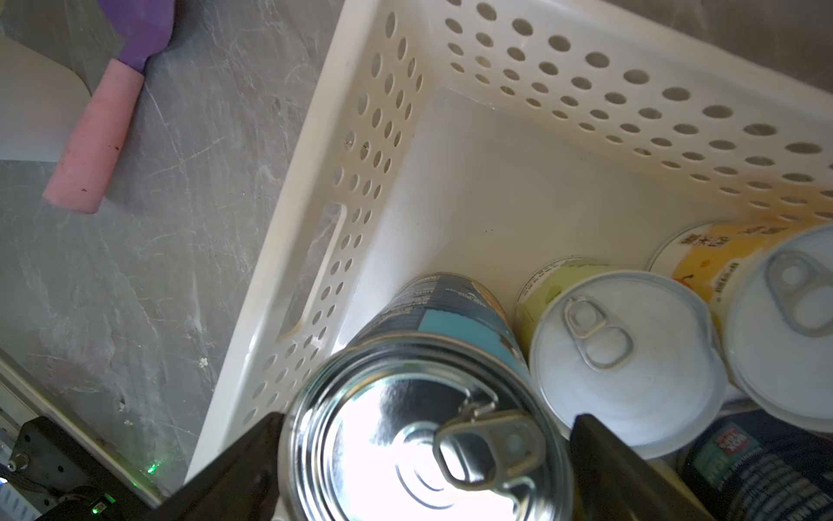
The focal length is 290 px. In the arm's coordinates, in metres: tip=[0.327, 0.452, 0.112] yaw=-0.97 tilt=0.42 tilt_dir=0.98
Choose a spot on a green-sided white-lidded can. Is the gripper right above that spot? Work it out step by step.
Green-sided white-lidded can: pixel (626, 360)
Going straight down, the gripper lands at: (425, 429)
Offset right in the picture ≈ 0.079 m
Offset up in the picture ≈ 0.010 m
Picture right, in the arm's axes = (cos(yaw), sin(yaw)) = (cos(-0.97), sin(-0.97)) = (0.565, -0.825)
Picture up, in the arm's axes = (-sin(yaw), cos(yaw)) = (0.825, 0.565)
Move = offset right * picture right + offset up * picture up = 0.079 * (0.565, -0.825) + 0.010 * (0.825, 0.565) = (0.053, -0.060) m
Target = tip + move = (0.327, 0.452) + (0.053, -0.060) = (0.380, 0.392) m
Length of the move = sqrt(0.053^2 + (-0.060)^2) = 0.080 m
Lined up (within 0.02 m)? 0.080 >= 0.02, so no
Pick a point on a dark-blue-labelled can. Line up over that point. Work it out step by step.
Dark-blue-labelled can: pixel (414, 433)
Going straight down, the gripper lands at: (425, 429)
Offset right in the picture ≈ 0.000 m
Offset up in the picture ≈ 0.010 m
Picture right, in the arm's axes = (cos(yaw), sin(yaw)) = (cos(-0.97), sin(-0.97)) = (0.565, -0.825)
Picture up, in the arm's axes = (-sin(yaw), cos(yaw)) = (0.825, 0.565)
Move = offset right * picture right + offset up * picture up = 0.000 * (0.565, -0.825) + 0.010 * (0.825, 0.565) = (0.008, 0.006) m
Target = tip + move = (0.327, 0.452) + (0.008, 0.006) = (0.335, 0.458) m
Length of the move = sqrt(0.008^2 + 0.006^2) = 0.010 m
Lined up before moving (within 0.02 m)? 0.010 < 0.02, so yes
